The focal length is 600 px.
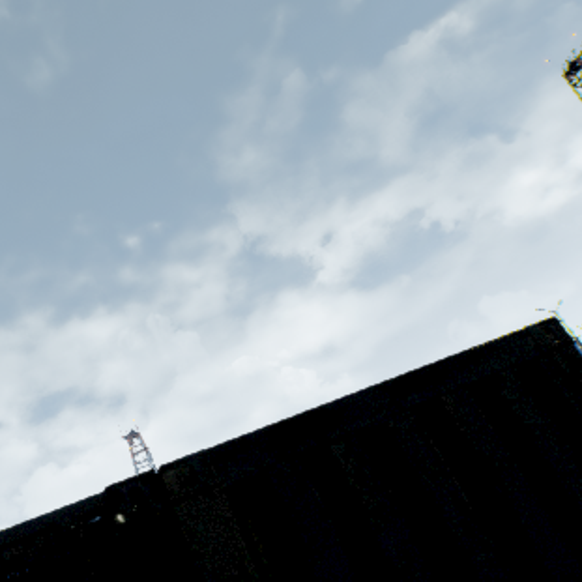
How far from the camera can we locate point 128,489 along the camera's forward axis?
2.75 m

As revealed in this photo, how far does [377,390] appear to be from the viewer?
3.38 metres

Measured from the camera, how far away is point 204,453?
9.60 ft

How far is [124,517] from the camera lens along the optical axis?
8.79 feet

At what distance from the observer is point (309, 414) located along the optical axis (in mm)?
3202
